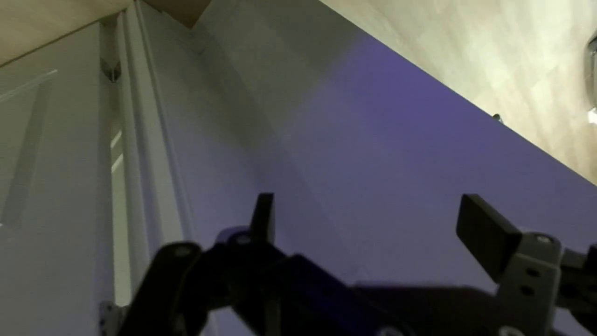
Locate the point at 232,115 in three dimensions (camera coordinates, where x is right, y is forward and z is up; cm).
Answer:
(-18.1, 89.5, 14.0)

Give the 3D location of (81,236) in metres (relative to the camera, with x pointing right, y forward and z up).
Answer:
(-0.313, 0.488, -0.096)

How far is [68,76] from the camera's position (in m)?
0.890

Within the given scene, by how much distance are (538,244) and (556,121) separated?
3391 mm

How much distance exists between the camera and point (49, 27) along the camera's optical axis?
1085 millimetres

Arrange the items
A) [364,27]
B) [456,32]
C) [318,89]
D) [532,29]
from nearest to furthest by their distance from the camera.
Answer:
[318,89]
[364,27]
[456,32]
[532,29]

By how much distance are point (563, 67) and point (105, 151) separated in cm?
289.1

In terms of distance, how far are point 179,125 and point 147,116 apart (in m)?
0.072

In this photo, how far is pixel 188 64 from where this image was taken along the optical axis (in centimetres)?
96.4

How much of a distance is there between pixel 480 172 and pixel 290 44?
0.574 metres

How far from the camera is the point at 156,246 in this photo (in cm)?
43.9

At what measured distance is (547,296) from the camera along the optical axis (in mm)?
83

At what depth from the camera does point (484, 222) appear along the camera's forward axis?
137mm

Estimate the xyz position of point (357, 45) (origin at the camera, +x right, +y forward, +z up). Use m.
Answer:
(0.114, 0.689, 0.249)

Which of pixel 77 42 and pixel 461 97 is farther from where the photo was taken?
pixel 77 42

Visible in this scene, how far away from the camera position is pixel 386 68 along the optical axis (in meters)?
0.616

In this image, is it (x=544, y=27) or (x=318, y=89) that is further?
(x=544, y=27)

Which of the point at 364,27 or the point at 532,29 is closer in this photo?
the point at 364,27

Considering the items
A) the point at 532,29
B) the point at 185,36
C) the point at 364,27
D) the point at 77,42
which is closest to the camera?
the point at 77,42

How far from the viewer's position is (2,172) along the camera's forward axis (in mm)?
666

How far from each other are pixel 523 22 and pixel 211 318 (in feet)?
7.687

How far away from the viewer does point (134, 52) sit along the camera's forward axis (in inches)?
33.89

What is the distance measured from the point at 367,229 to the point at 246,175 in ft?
0.912
